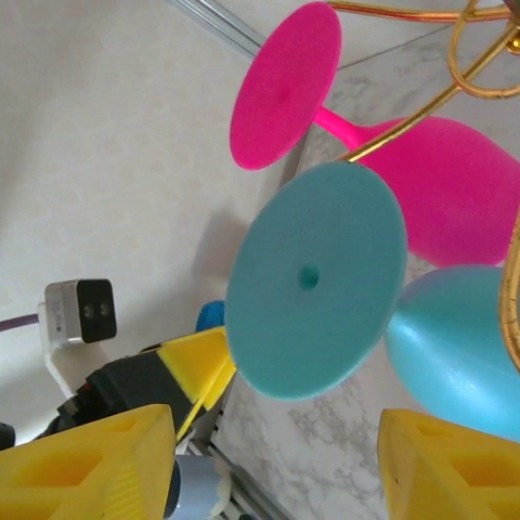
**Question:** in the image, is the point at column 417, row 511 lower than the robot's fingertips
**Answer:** yes

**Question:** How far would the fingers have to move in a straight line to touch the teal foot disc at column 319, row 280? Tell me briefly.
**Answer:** roughly 4.7 centimeters

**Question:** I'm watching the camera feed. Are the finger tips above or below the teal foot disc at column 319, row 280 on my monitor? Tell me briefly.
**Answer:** The finger tips appear below the teal foot disc at column 319, row 280 in the image.

